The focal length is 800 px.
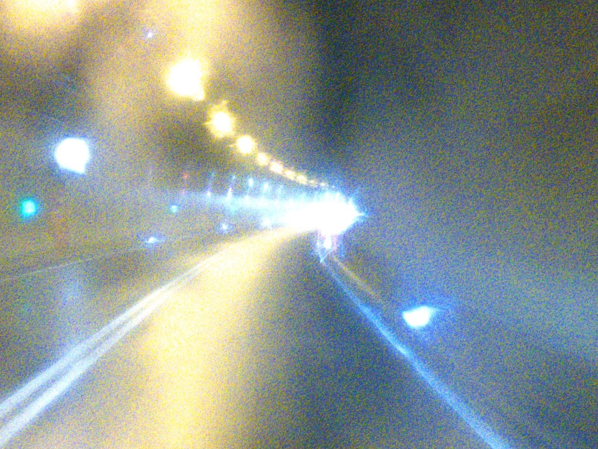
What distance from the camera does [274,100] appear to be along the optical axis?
2714cm

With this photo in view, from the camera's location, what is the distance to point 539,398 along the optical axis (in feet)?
20.1

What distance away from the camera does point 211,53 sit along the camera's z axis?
1912 centimetres

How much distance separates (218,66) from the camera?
20.9 meters

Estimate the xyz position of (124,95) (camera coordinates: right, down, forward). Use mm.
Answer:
(-5689, -3995, 25816)

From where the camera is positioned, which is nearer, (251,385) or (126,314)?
(251,385)

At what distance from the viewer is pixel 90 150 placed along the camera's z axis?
96.2ft

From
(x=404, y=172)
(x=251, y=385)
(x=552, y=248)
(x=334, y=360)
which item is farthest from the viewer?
(x=404, y=172)

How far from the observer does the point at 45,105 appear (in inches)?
904

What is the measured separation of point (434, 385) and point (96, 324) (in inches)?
185

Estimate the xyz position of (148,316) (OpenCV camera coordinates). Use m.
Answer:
(-2.17, 1.26, 11.45)

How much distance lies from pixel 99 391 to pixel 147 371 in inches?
34.6

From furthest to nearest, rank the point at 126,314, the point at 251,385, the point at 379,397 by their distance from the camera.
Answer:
the point at 126,314 → the point at 251,385 → the point at 379,397

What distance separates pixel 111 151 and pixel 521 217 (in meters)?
24.6

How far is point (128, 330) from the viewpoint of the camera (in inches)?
388

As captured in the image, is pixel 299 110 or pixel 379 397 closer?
pixel 379 397

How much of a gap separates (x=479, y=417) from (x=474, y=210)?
274 inches

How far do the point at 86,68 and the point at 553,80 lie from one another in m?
14.3

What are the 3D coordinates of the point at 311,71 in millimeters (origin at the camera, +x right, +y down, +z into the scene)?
(325, -3900, 21365)

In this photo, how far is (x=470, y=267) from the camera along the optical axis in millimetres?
12904

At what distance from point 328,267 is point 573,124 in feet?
45.8

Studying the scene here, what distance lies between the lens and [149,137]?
3755cm
